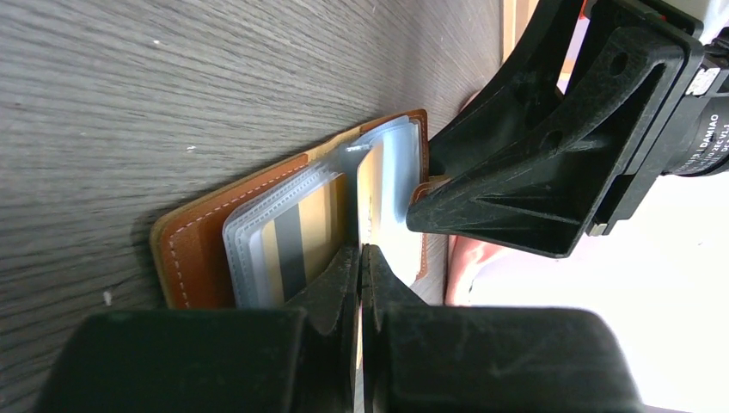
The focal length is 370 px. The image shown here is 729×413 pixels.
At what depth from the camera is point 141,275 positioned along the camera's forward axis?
82 mm

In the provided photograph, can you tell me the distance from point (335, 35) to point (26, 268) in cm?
11.4

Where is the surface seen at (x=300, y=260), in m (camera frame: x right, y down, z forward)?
(-0.020, 0.016, 0.119)

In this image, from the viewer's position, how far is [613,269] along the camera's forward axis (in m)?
0.583

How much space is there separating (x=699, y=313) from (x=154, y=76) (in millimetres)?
734

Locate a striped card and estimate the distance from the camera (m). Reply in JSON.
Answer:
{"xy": [297, 240], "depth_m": 0.116}

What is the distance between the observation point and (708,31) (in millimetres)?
126

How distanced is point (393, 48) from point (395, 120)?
0.038m

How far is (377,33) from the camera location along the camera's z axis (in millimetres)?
166

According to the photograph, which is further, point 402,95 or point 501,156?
point 402,95

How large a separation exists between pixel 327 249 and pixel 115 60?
0.279 feet

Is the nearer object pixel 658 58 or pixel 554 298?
pixel 658 58

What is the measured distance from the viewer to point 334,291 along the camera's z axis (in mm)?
95

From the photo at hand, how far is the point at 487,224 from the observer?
18.5 cm

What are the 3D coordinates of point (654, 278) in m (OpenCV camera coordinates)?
(0.443, 0.106, 0.561)

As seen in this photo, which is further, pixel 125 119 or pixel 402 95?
pixel 402 95

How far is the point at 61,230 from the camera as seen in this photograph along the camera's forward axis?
0.217ft

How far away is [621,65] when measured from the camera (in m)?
0.124
